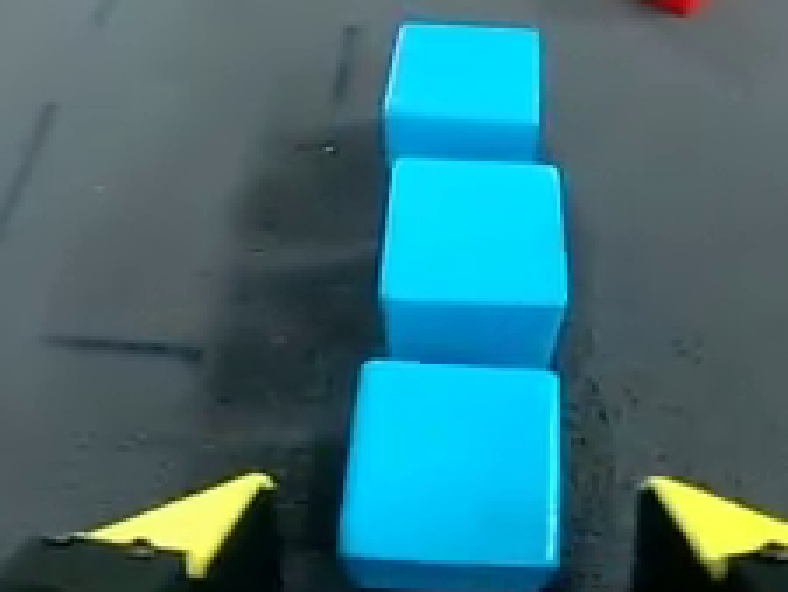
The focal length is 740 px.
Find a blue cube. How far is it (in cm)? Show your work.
Location: (457, 443)
Edges: (346, 474), (560, 485)
Size in the image = sqrt((560 - 346)^2 + (485 - 474)^2) = 214 px
Actual size: about 3.0 cm
Distance = focal length * actual size / size in the image = 740 * 3.0 / 214 = 10.4 cm
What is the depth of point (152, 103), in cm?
18.6
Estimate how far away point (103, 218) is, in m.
0.16
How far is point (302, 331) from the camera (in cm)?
14.6
